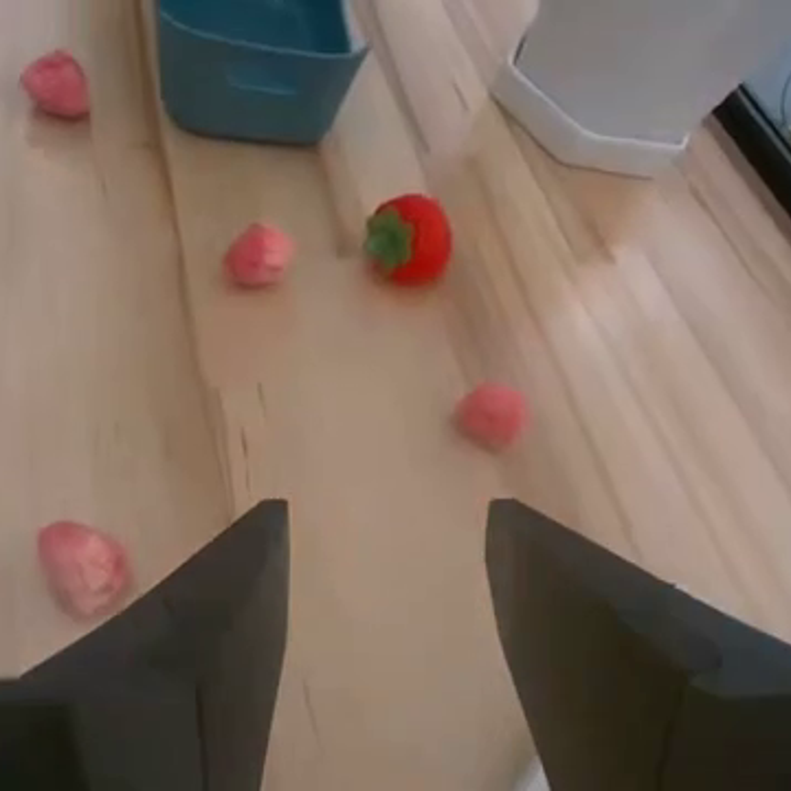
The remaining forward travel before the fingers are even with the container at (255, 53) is 0.25 meters.
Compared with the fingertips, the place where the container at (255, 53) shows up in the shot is higher.
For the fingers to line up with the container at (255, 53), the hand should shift 0.04 meters to the left.
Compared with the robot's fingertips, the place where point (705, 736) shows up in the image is lower.
